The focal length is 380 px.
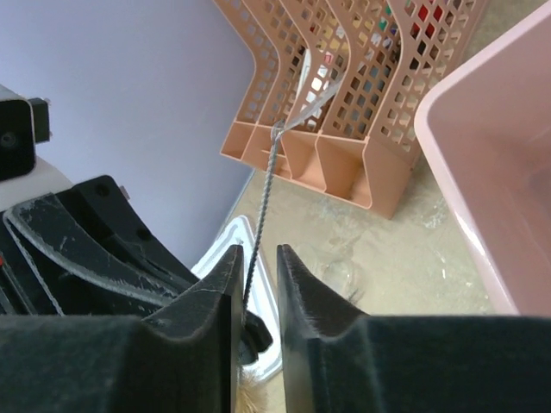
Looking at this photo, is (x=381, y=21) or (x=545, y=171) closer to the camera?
(x=545, y=171)

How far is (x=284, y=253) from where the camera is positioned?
0.419 ft

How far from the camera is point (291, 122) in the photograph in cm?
50.9

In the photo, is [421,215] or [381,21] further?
[381,21]

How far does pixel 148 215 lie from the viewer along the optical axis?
72.5cm

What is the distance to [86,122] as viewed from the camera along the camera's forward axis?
1.995ft

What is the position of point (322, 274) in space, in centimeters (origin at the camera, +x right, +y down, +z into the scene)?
(6.2, 9.2, 50.6)

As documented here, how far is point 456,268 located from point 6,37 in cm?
65.2

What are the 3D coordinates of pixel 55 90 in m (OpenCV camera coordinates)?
(-0.342, -0.180, 0.570)

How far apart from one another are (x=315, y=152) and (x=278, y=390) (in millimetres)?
338

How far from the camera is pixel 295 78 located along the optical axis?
2.013 ft

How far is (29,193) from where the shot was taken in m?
0.185

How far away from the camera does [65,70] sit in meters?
0.565

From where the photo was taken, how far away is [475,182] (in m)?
0.276

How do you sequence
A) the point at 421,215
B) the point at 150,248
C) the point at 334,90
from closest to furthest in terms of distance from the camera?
the point at 150,248
the point at 421,215
the point at 334,90

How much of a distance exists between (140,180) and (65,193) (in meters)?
0.533

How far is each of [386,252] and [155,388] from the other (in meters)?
0.430

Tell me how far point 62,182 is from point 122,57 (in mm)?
475

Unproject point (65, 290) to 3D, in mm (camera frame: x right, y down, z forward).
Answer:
(-94, 37, 163)

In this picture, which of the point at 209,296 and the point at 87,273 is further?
the point at 87,273

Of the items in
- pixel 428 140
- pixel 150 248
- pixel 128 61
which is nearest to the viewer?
pixel 150 248

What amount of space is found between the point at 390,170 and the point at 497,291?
237mm

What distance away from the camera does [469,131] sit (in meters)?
0.299
